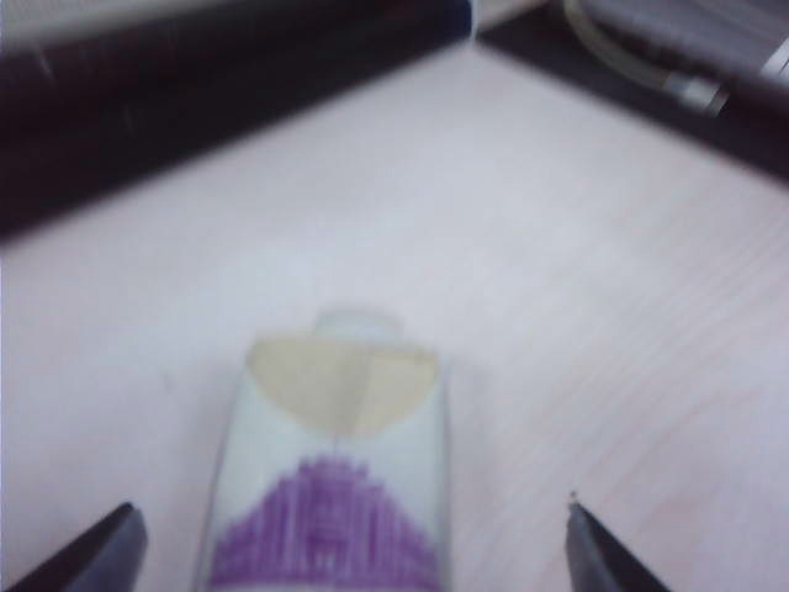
what's the forward distance to the point @ column 340, row 385 from the fingertips along the approach axis

4.2cm.

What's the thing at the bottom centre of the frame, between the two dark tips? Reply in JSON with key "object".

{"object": "a pale, blocky container with a printed front and a small rounded top"}

In the left-right direction, how far is the point @ column 340, row 385 from the fingers?

Left 0.6cm.

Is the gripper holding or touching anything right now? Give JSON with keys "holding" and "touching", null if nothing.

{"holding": null, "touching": null}

How far are the gripper fingertips from the point @ column 331, row 493?

2.1cm.

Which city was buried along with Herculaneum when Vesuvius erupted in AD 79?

Pompeii

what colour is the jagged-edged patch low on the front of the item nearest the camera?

purple

